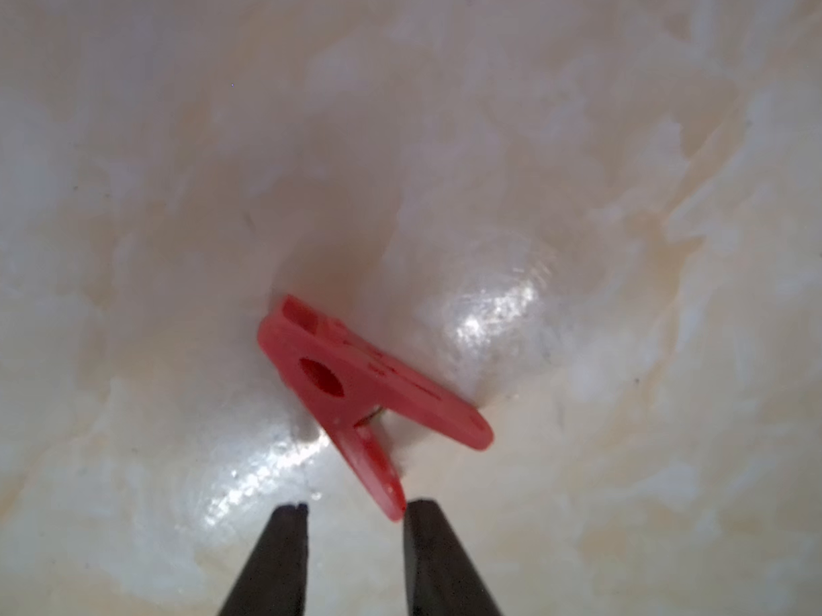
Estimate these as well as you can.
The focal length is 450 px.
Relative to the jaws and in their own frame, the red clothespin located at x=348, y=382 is 5 millimetres to the left, 29 millimetres up and 14 millimetres forward.
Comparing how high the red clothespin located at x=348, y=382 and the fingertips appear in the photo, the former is higher.
